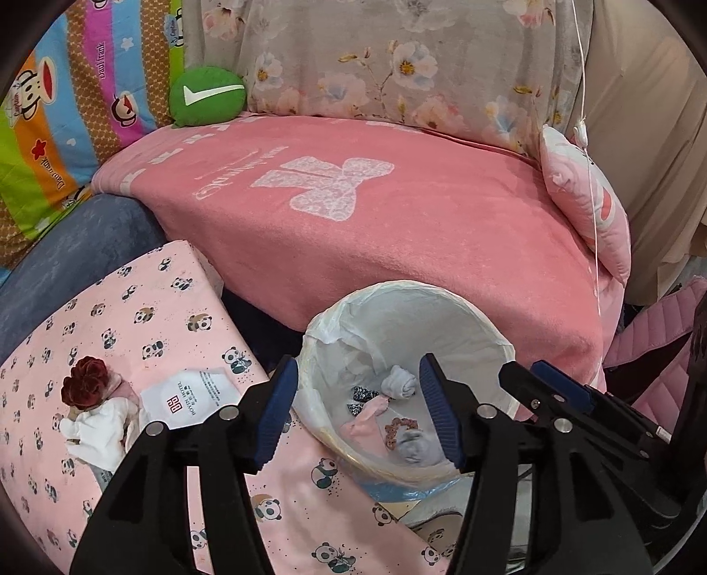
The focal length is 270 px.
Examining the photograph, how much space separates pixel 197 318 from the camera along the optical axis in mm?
298

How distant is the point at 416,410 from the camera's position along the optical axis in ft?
1.455

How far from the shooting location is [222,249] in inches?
18.45

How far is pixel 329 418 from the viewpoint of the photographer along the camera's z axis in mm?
230

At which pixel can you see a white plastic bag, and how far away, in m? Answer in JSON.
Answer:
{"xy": [464, 327], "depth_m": 0.347}

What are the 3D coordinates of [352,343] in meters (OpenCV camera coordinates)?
(-0.009, 0.070, 0.356)

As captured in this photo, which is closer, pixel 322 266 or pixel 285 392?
pixel 285 392

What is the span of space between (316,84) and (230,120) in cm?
40.8

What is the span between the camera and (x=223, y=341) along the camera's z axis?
28.2 centimetres

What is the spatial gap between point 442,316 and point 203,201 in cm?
45.3

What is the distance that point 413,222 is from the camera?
409mm

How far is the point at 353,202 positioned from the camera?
42.9 centimetres

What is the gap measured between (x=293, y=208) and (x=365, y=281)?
0.157 meters

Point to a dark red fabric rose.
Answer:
(86, 380)

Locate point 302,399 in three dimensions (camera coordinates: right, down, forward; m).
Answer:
(-0.054, 0.101, 0.234)

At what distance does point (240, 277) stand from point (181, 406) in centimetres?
32.8

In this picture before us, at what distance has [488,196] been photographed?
495 millimetres

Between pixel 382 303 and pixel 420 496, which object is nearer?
pixel 420 496

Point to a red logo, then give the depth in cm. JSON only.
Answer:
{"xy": [174, 404], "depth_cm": 20.8}

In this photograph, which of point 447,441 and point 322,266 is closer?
point 447,441
